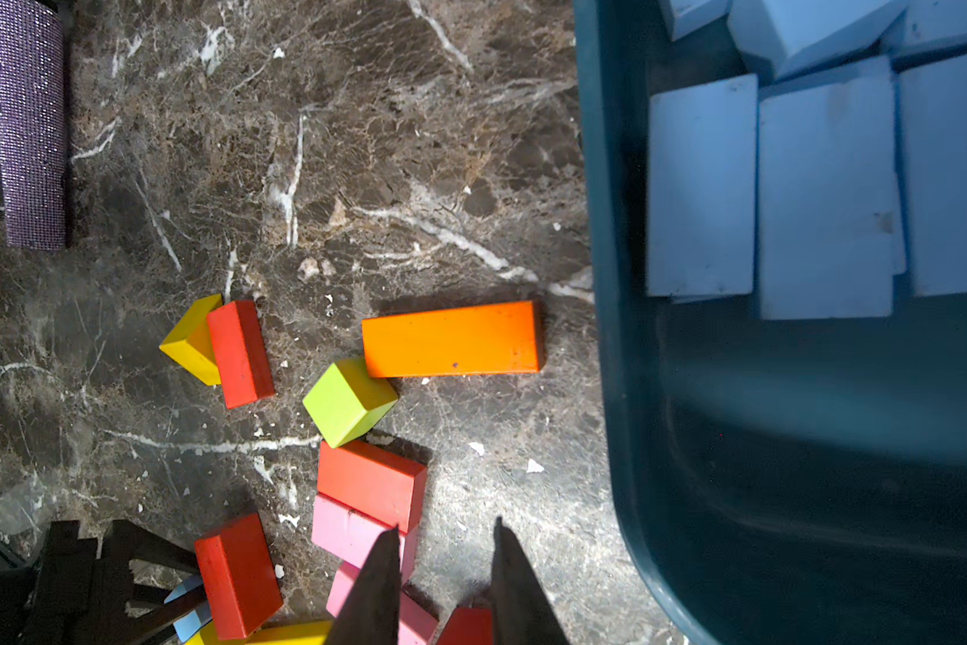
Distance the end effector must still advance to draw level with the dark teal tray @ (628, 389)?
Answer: 0.025 m
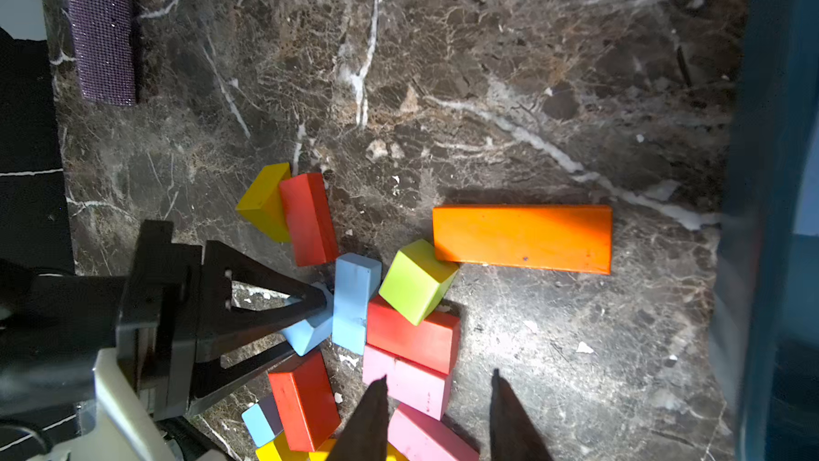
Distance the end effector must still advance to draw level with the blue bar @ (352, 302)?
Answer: 0.099 m
